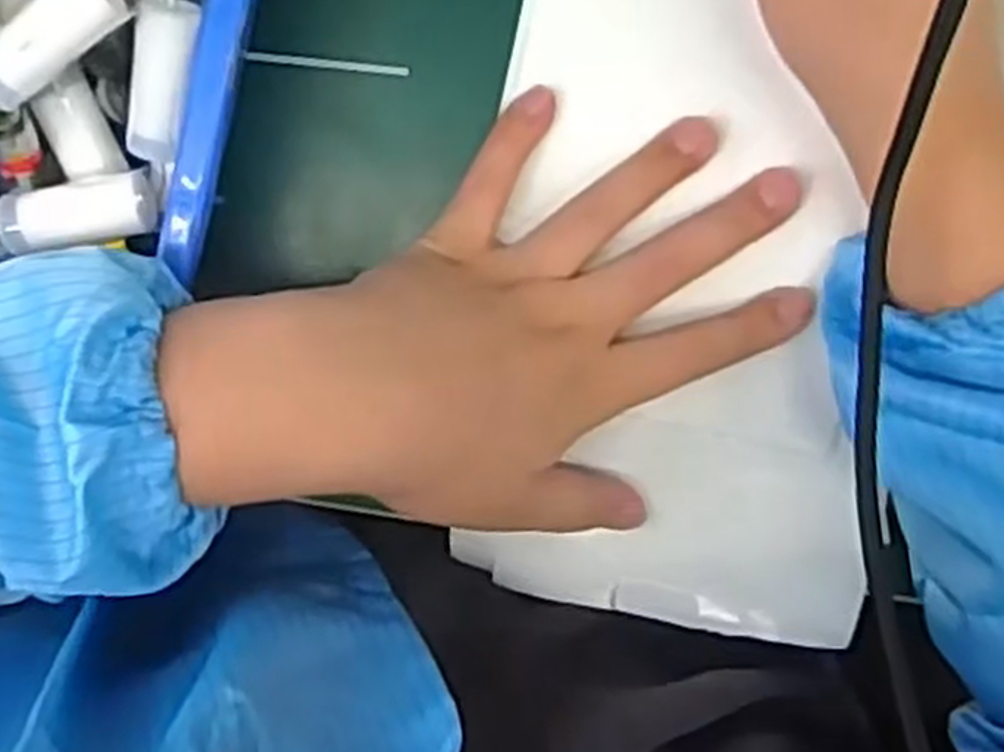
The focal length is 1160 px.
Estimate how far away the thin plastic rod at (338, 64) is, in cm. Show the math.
Edge pixels: (244, 56), (409, 73)
Actual size ≈ 5.8 cm
Size in the image = sqrt((409 - 244)^2 + (73 - 56)^2) = 166 px
Distance from the camera = focal length * actual size / size in the image = 1160 * 5.8 / 166 = 40.5 cm
